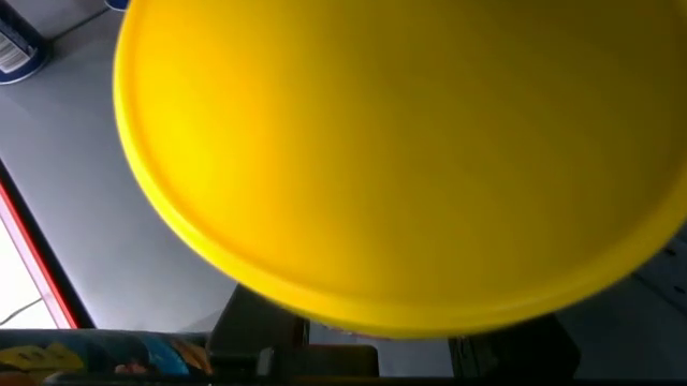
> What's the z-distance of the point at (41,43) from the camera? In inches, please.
About 13.3 inches.
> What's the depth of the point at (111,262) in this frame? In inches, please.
About 10.1 inches.
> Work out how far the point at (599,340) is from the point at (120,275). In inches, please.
About 12.6 inches.
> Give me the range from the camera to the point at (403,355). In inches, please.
About 8.6 inches.
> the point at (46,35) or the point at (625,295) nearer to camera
The point at (625,295).
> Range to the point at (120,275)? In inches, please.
About 9.9 inches.
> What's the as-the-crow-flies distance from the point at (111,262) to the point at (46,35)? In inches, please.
About 10.7 inches.
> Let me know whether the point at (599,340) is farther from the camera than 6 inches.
Yes.
